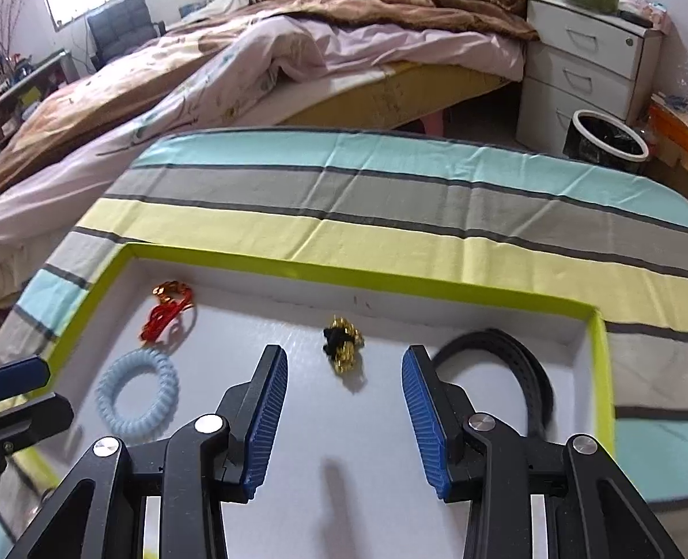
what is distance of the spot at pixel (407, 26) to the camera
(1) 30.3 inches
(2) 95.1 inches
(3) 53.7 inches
(1)
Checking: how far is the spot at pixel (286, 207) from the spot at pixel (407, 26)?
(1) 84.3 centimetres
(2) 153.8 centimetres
(1)
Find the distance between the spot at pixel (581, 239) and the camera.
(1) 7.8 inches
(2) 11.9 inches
(1)
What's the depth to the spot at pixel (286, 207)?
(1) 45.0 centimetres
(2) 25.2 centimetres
(2)
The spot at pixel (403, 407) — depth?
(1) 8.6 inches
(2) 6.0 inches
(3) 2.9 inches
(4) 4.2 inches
(2)
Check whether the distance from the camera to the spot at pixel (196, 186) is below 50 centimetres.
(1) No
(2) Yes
(2)
